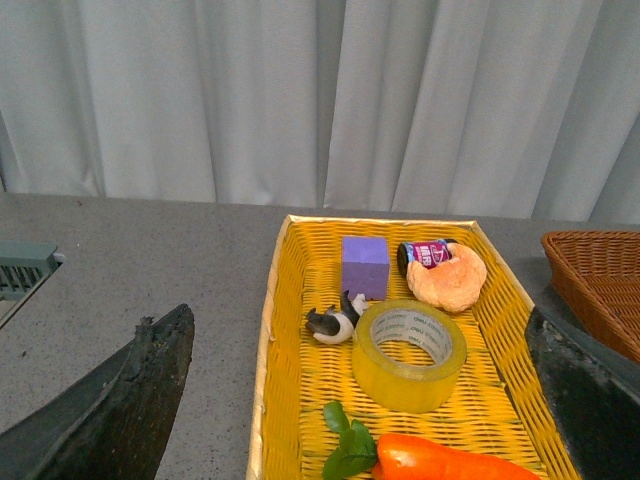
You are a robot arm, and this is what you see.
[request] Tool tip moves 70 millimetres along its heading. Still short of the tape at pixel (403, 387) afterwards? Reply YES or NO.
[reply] YES.
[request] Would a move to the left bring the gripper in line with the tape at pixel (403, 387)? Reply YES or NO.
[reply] NO.
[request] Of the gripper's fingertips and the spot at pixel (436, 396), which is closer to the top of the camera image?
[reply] The gripper's fingertips.
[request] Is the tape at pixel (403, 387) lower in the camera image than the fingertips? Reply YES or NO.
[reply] YES.
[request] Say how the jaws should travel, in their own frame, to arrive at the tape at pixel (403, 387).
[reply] Right: 66 millimetres / down: 224 millimetres / forward: 169 millimetres.
